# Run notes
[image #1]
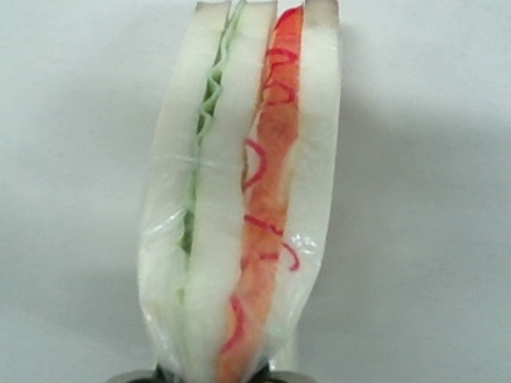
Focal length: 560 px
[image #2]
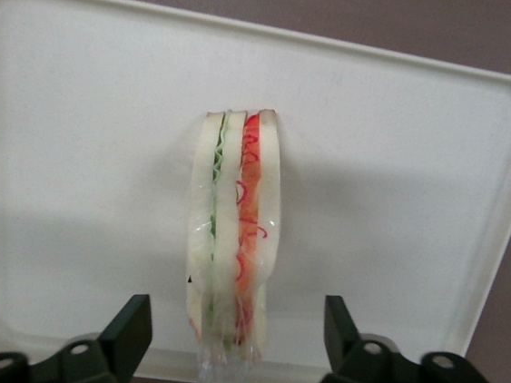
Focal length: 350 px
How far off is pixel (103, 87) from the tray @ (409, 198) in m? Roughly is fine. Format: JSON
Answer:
{"estimate_m": 0.22}
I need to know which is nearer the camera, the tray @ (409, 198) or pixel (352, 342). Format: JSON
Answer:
{"estimate": "pixel (352, 342)"}
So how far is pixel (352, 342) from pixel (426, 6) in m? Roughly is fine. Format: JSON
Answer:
{"estimate_m": 0.21}
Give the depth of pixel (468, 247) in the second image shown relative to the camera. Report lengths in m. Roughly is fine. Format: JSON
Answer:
{"estimate_m": 0.26}
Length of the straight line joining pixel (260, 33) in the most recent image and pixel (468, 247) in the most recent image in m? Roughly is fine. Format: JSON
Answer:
{"estimate_m": 0.22}
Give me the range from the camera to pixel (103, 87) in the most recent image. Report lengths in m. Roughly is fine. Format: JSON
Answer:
{"estimate_m": 0.23}
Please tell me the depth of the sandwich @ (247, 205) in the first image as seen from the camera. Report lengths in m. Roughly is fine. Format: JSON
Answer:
{"estimate_m": 0.13}
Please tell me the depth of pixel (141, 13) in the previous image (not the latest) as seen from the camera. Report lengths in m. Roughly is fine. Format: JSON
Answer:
{"estimate_m": 0.21}
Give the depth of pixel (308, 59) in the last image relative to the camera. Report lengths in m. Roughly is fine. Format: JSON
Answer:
{"estimate_m": 0.23}
